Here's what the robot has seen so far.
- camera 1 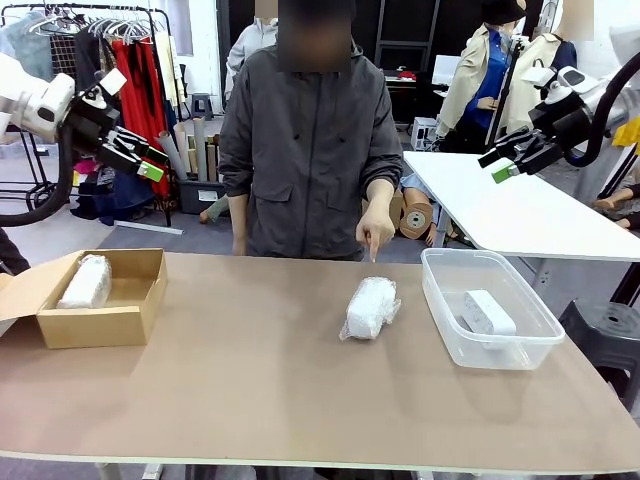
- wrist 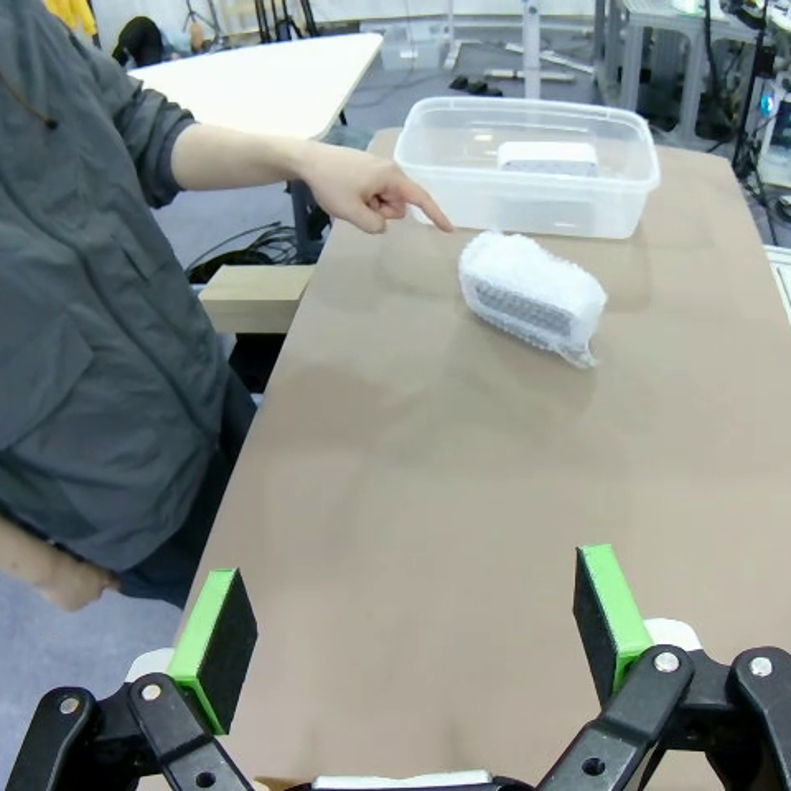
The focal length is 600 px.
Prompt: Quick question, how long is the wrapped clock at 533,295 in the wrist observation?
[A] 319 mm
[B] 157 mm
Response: B

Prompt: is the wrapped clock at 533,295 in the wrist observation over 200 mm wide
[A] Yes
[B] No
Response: B

